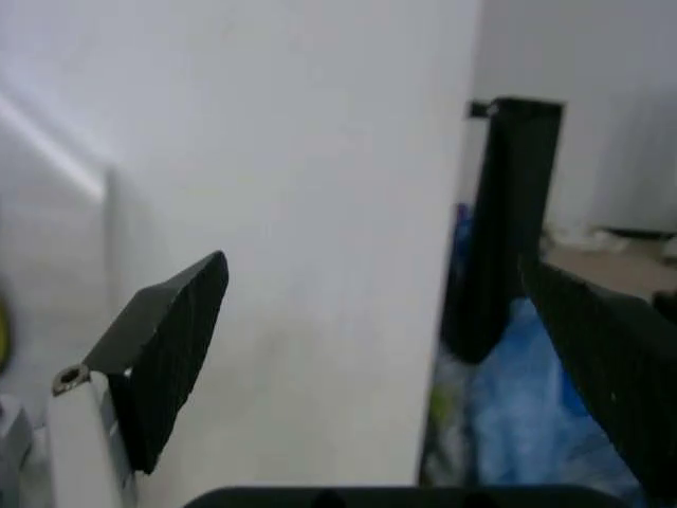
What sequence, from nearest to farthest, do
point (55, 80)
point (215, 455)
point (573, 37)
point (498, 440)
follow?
point (55, 80)
point (215, 455)
point (498, 440)
point (573, 37)

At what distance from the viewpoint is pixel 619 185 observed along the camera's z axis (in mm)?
2150

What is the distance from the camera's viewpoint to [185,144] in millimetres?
332

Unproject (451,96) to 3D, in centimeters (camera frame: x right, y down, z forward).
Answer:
(12.6, -12.9, 36.8)

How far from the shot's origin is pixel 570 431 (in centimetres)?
56.9

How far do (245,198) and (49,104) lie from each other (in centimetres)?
18.2

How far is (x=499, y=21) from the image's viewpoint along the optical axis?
1.86 metres

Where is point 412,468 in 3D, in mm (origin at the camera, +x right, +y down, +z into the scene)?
(108, 223, 475)

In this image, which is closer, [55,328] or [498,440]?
[55,328]

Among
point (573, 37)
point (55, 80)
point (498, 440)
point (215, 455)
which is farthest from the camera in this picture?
point (573, 37)

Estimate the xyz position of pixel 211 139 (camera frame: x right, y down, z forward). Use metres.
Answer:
(-0.122, -0.086, 0.335)

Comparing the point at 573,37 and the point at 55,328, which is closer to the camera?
the point at 55,328

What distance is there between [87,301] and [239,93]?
0.687ft

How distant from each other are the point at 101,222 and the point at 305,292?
204mm

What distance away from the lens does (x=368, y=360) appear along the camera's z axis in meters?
0.42

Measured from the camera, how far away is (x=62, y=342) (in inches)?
12.88

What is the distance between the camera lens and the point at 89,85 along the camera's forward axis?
30.7 cm

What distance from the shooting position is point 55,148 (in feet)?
0.98

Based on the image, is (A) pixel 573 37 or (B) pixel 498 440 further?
(A) pixel 573 37

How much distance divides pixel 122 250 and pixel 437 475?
0.62m

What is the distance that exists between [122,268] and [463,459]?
2.082 feet

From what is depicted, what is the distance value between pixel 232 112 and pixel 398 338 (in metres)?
0.27

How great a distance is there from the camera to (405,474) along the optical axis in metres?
0.47
